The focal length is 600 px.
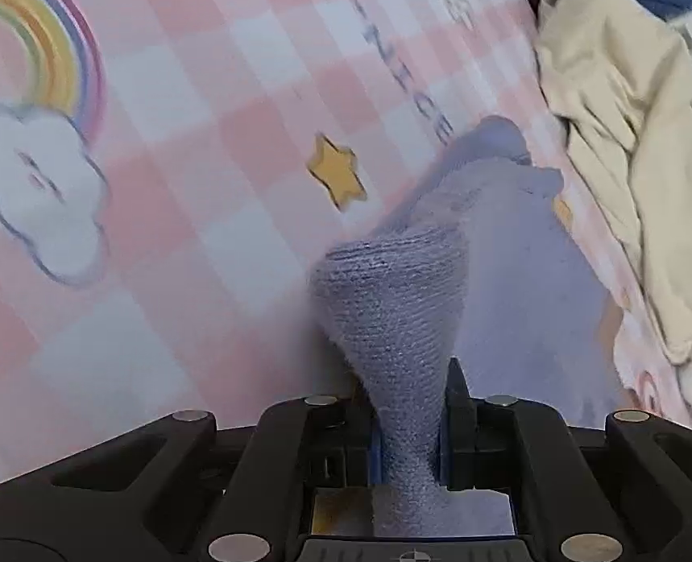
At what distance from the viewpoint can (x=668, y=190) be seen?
41.9cm

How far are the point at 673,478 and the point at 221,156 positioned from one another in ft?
0.441

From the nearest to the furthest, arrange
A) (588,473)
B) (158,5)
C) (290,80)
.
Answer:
(588,473), (158,5), (290,80)

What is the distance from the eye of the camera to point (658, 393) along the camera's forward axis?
1.352 feet

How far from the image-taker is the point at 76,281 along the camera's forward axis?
0.397ft

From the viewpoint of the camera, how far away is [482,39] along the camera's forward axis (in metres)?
0.333

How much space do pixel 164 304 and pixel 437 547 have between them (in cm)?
9.3

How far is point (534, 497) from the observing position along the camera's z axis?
0.239 ft

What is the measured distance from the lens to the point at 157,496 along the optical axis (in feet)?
0.241

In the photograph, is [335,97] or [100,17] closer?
[100,17]

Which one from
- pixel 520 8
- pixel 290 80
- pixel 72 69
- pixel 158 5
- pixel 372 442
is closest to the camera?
pixel 372 442

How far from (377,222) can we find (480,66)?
0.164 m

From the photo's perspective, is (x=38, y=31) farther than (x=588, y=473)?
Yes

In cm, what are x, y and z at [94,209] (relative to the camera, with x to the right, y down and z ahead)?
(-5.7, -1.5, 12.8)

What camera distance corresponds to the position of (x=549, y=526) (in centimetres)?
6.5

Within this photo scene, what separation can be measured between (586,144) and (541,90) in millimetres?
51

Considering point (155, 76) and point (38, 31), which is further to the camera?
point (155, 76)

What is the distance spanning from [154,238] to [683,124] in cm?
43.2

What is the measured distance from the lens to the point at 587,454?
0.294 ft

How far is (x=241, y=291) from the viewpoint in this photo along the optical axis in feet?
0.508

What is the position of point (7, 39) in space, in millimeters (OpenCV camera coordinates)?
(-81, -54, 117)

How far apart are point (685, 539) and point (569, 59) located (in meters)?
0.401

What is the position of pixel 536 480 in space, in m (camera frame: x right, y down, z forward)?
(0.025, 0.028, 0.076)
